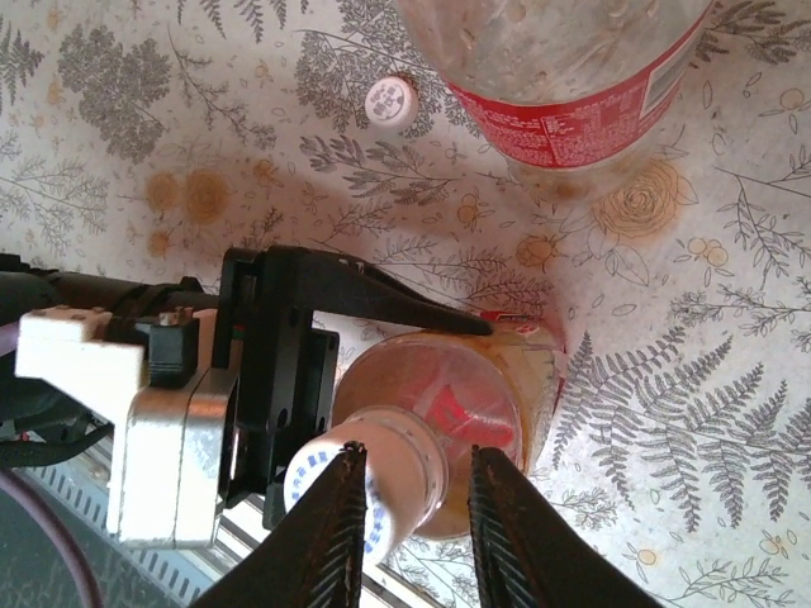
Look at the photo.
Q1. In this view, is the white cap at <393, 104> located to the right of the fingertips?
A1. nope

Q2. For the white cap at <393, 104> to end up at the red label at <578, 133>, does it shift right or left?
A2. right

Q3. Is the white cap at <393, 104> a place that the red label reaches by moving closer to the camera or farther from the camera?
A3. farther

